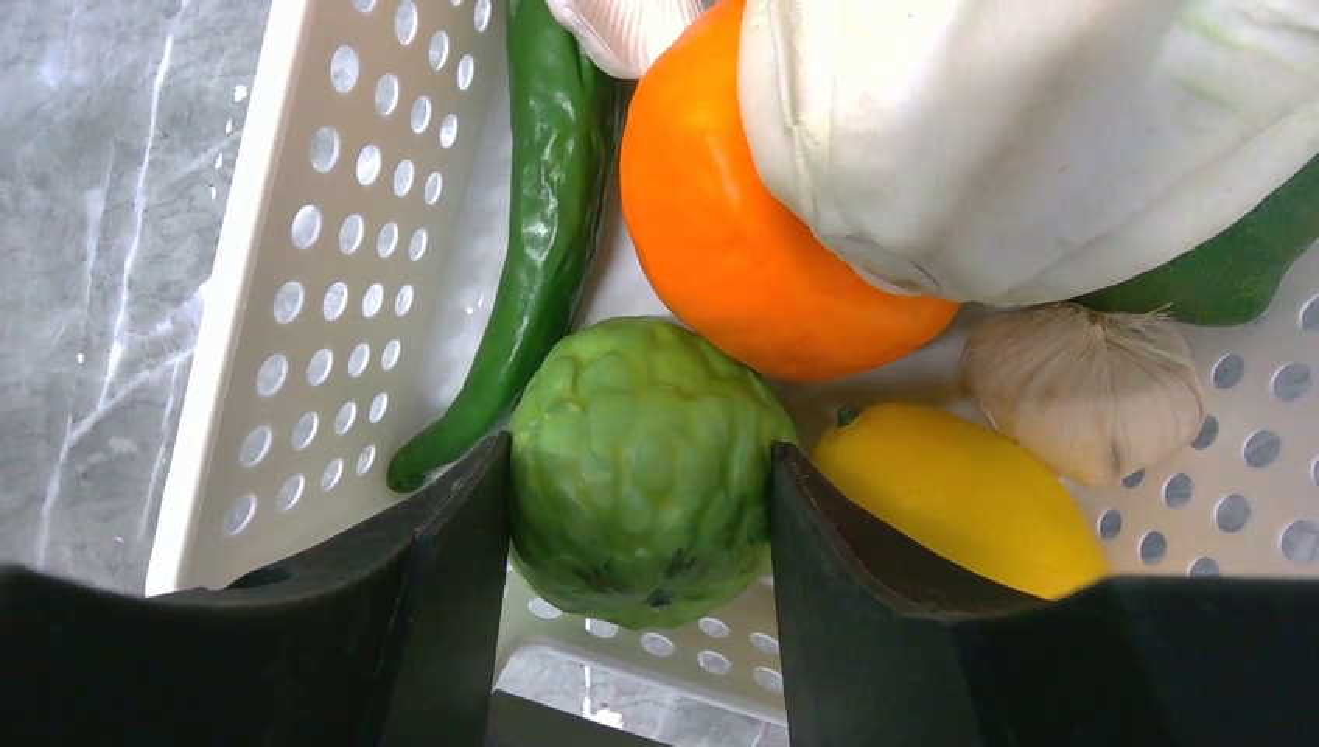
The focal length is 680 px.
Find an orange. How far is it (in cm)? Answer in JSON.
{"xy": [747, 234], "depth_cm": 12.8}
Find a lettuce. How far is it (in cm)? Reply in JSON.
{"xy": [996, 140], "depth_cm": 7.2}
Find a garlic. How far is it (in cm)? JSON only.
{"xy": [1088, 389], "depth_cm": 15.0}
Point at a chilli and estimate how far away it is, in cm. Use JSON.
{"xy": [537, 203], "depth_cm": 16.1}
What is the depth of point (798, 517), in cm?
10.6
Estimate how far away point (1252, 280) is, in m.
0.135
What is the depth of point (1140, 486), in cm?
16.7
